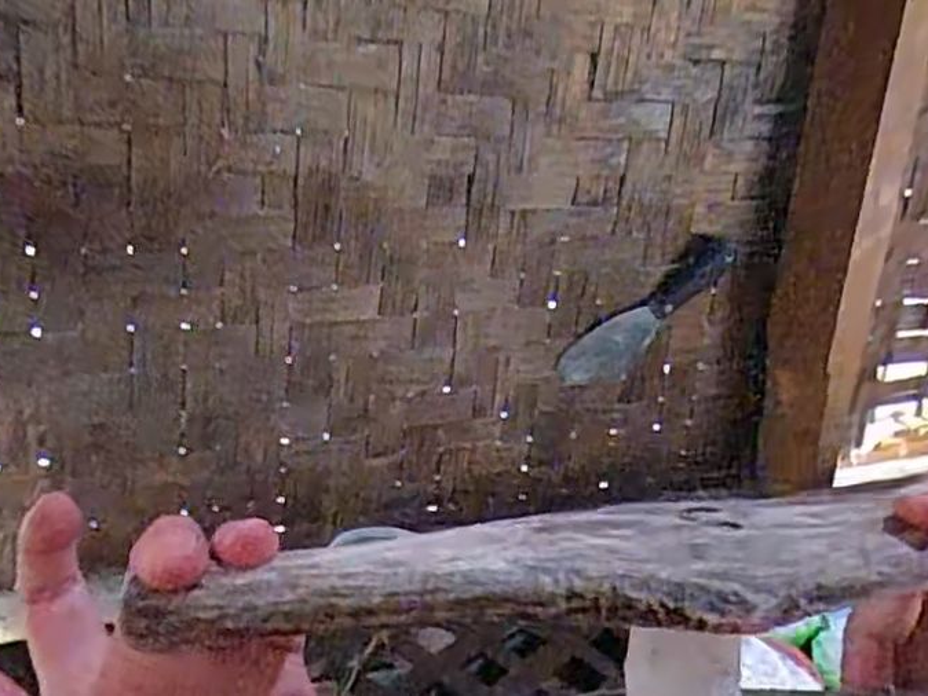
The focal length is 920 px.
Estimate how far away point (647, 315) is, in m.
0.85
